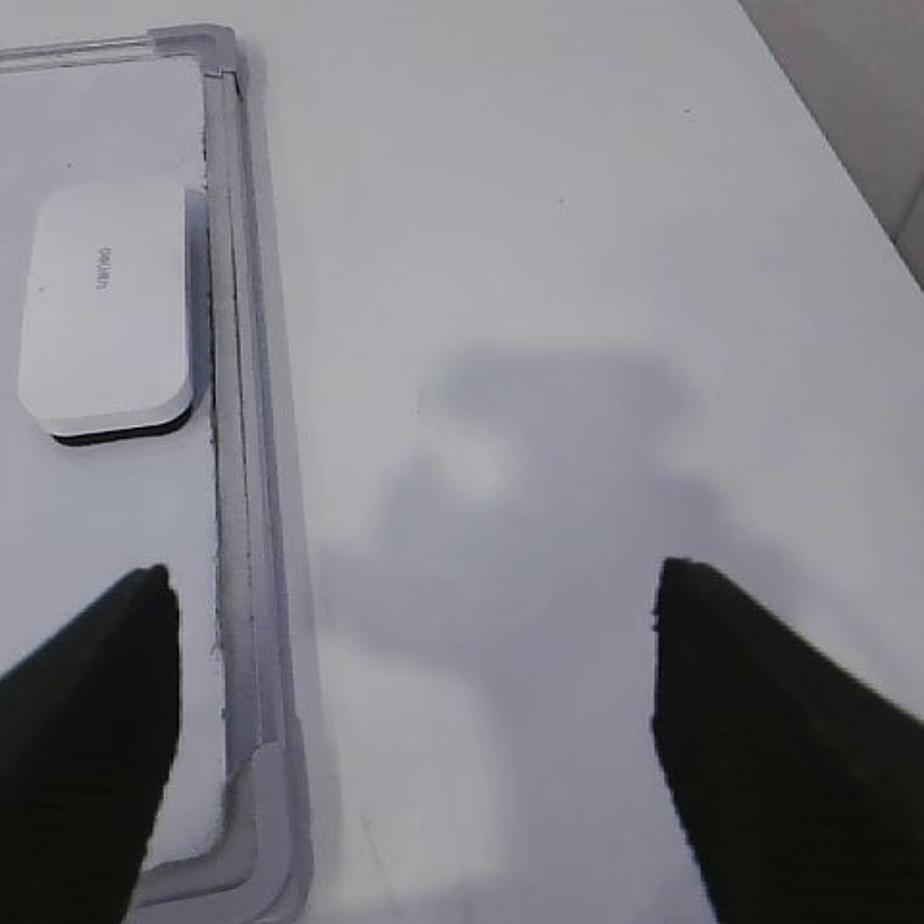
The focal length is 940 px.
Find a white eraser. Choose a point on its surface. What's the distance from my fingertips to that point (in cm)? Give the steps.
Where the fingertips would meet: at (415, 624), depth ≈ 12.1 cm
White eraser: at (104, 374), depth ≈ 35.6 cm
Ahead = object depth - fingertip depth = 35.6 - 12.1 = 23.5 cm
Right of the fingertips ≈ -11.9 cm
Down from the fingertips ≈ -4.5 cm
Total distance = √(ahead² + right² + down²) = √(23.5² + (-11.9)² + (-4.5)²) = 26.7 cm
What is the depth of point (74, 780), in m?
0.087
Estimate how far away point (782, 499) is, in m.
0.365
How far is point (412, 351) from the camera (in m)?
0.412
